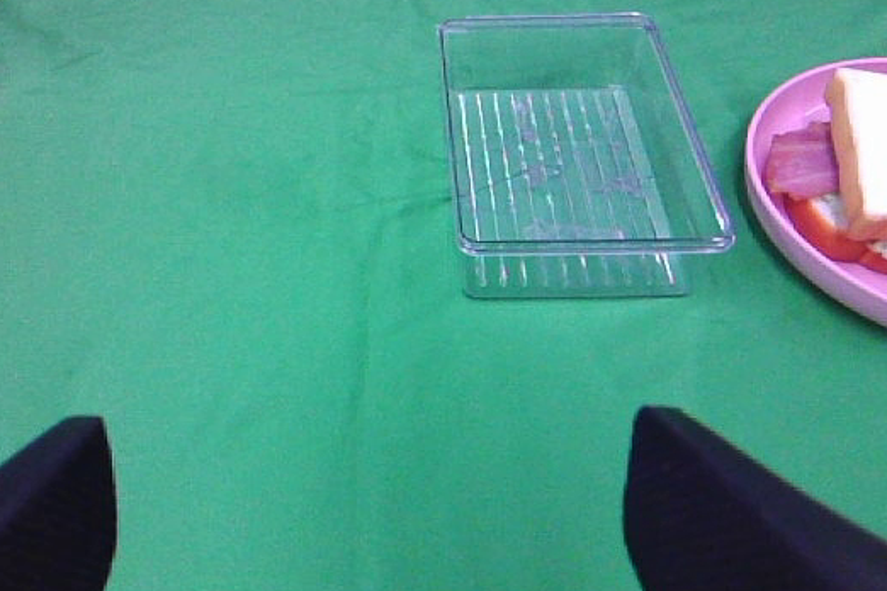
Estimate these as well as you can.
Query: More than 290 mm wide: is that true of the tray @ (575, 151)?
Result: no
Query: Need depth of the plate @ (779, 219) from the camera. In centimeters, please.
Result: 43.7
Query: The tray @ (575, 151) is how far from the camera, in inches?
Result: 20.3
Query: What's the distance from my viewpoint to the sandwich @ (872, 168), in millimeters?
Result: 427
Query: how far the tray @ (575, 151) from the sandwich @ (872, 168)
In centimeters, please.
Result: 15.6
